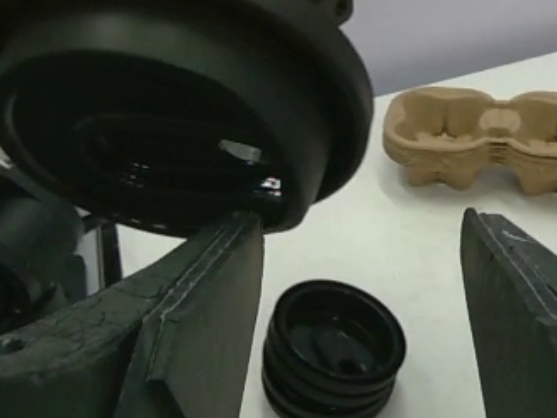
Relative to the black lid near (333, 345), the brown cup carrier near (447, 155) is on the right in the image.
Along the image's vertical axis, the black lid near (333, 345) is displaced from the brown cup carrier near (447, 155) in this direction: down.
